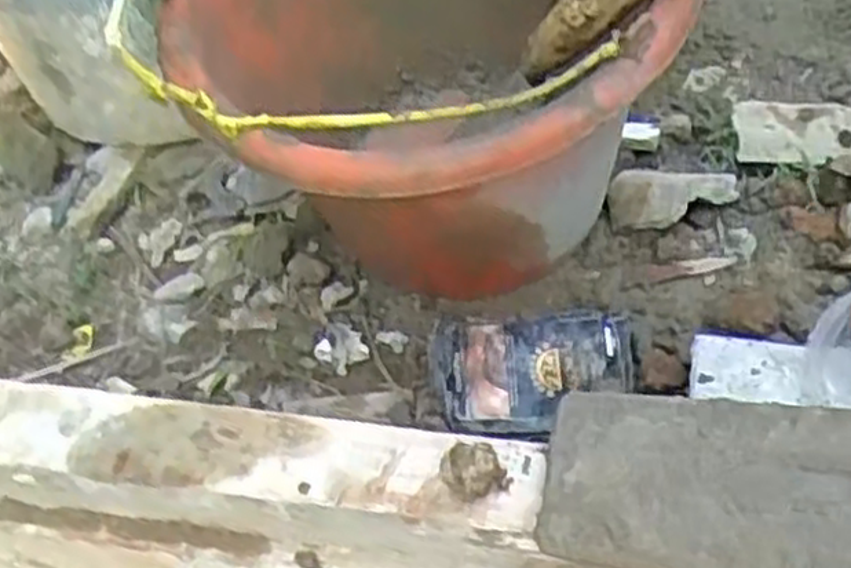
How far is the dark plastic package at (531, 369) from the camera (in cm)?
57.9
